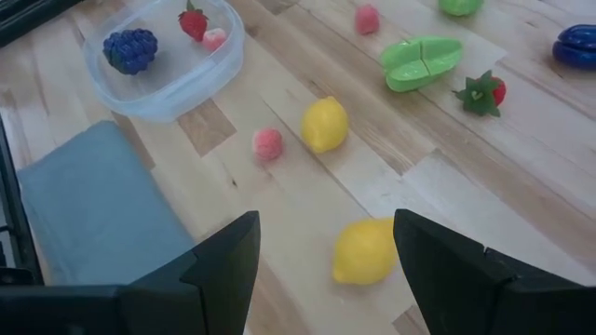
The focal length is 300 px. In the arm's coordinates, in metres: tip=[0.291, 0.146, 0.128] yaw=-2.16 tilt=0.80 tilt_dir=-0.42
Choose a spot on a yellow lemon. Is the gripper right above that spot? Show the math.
Yellow lemon: at (325, 123)
Spot straight below the gripper: (342, 262)
Offset right in the image ~ -0.007 m
Offset up in the image ~ 0.115 m
Image right, in the arm's axes = (cos(yaw), sin(yaw)) = (cos(-2.16), sin(-2.16)) = (-0.556, -0.831)
Image up, in the arm's axes = (-sin(yaw), cos(yaw)) = (0.831, -0.556)
Move = offset right * image right + offset up * image up = -0.007 * (-0.556, -0.831) + 0.115 * (0.831, -0.556) = (0.099, -0.058) m
Target = tip + move = (0.291, 0.146) + (0.099, -0.058) = (0.390, 0.088) m
Length of the move = sqrt(0.099**2 + (-0.058)**2) = 0.115 m
Lined up (within 0.02 m)? 0.115 >= 0.02, so no
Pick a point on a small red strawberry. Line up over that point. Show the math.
Small red strawberry: at (193, 23)
Spot straight below the gripper: (342, 262)
Offset right in the image ~ -0.164 m
Offset up in the image ~ 0.281 m
Image right, in the arm's axes = (cos(yaw), sin(yaw)) = (cos(-2.16), sin(-2.16)) = (-0.556, -0.831)
Image up, in the arm's axes = (-sin(yaw), cos(yaw)) = (0.831, -0.556)
Move = offset right * image right + offset up * image up = -0.164 * (-0.556, -0.831) + 0.281 * (0.831, -0.556) = (0.325, -0.020) m
Target = tip + move = (0.291, 0.146) + (0.325, -0.020) = (0.616, 0.126) m
Length of the move = sqrt(0.325**2 + (-0.020)**2) = 0.326 m
Lined up already (within 0.02 m)? 0.326 >= 0.02, so no
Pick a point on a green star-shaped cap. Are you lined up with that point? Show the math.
Green star-shaped cap: at (483, 93)
Spot straight below the gripper: (342, 262)
Offset right in the image ~ 0.127 m
Offset up in the image ~ 0.138 m
Image right, in the arm's axes = (cos(yaw), sin(yaw)) = (cos(-2.16), sin(-2.16)) = (-0.556, -0.831)
Image up, in the arm's axes = (-sin(yaw), cos(yaw)) = (0.831, -0.556)
Move = offset right * image right + offset up * image up = 0.127 * (-0.556, -0.831) + 0.138 * (0.831, -0.556) = (0.044, -0.182) m
Target = tip + move = (0.291, 0.146) + (0.044, -0.182) = (0.335, -0.036) m
Length of the move = sqrt(0.044**2 + (-0.182)**2) = 0.187 m
Lined up (within 0.02 m)? 0.187 >= 0.02, so no
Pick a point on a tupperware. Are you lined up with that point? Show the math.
Tupperware: at (209, 69)
Spot straight below the gripper: (342, 262)
Offset right in the image ~ -0.127 m
Offset up in the image ~ 0.198 m
Image right, in the arm's axes = (cos(yaw), sin(yaw)) = (cos(-2.16), sin(-2.16)) = (-0.556, -0.831)
Image up, in the arm's axes = (-sin(yaw), cos(yaw)) = (0.831, -0.556)
Move = offset right * image right + offset up * image up = -0.127 * (-0.556, -0.831) + 0.198 * (0.831, -0.556) = (0.235, -0.005) m
Target = tip + move = (0.291, 0.146) + (0.235, -0.005) = (0.526, 0.141) m
Length of the move = sqrt(0.235**2 + (-0.005)**2) = 0.235 m
Lined up (within 0.02 m)? 0.235 >= 0.02, so no
